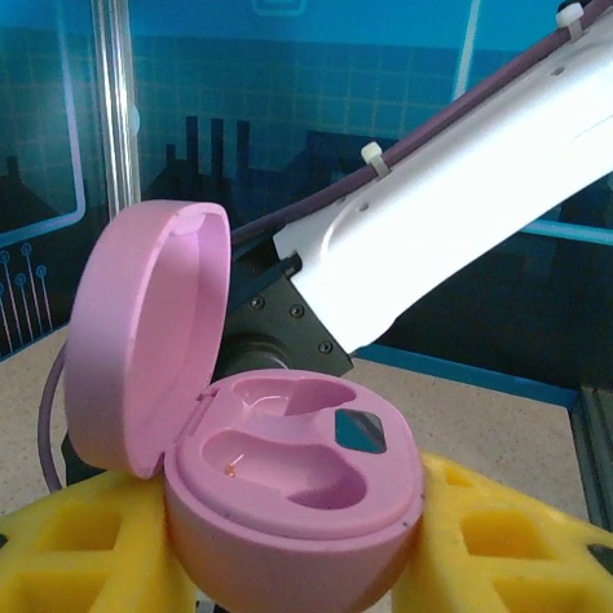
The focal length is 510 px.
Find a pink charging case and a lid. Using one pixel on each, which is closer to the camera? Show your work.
Pink charging case: at (294, 473), depth ≈ 7.7 cm
Lid: at (124, 329), depth ≈ 5.5 cm
Compare the depths: 5.5 < 7.7
Answer: lid
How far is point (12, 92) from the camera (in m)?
0.628
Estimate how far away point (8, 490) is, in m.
0.466
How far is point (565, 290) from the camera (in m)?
0.643
